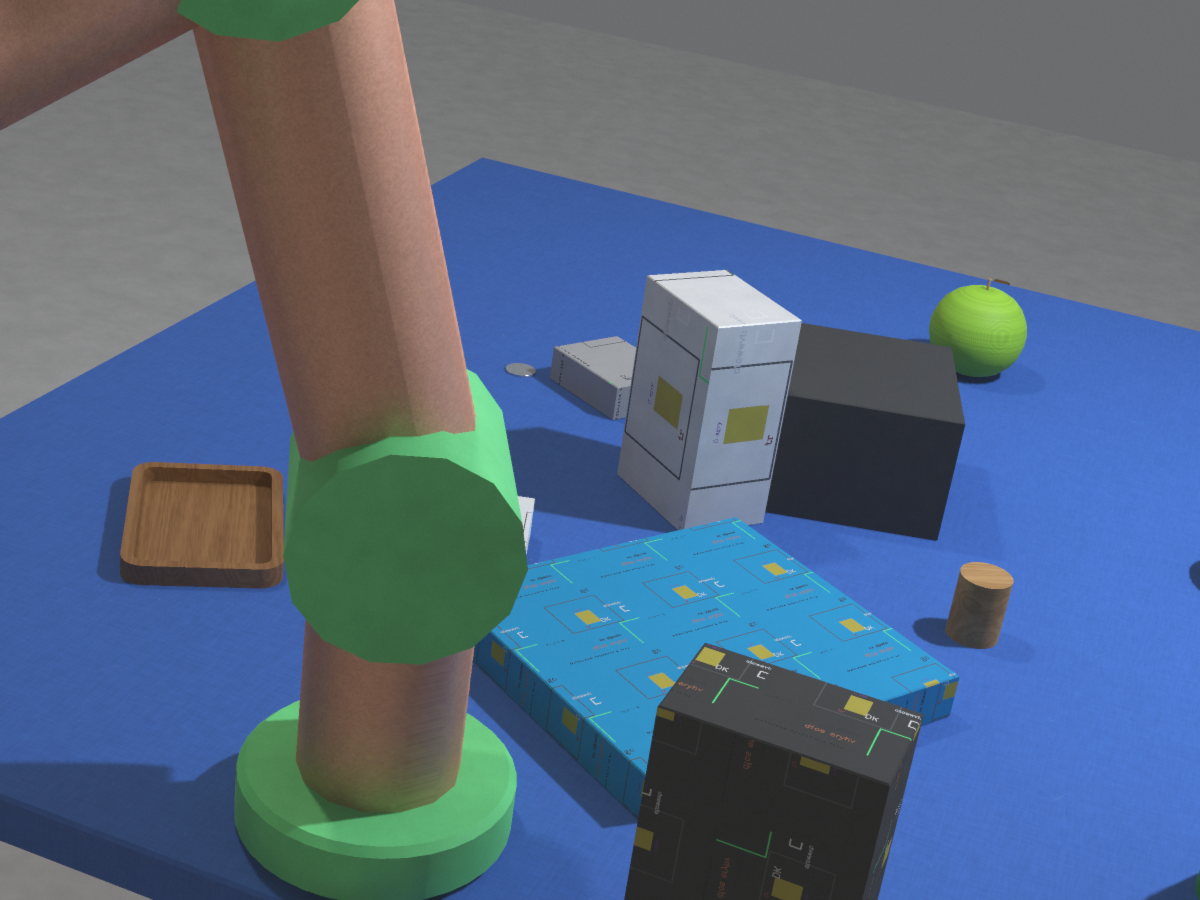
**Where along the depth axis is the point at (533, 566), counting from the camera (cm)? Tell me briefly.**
Somewhere near 112.0 centimeters.

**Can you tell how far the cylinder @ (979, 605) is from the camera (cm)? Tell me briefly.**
Around 114.6 centimeters.

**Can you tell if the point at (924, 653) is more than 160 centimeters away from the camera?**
no

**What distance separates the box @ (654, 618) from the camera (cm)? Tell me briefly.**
About 108.3 centimeters from the camera.

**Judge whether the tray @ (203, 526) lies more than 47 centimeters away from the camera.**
yes

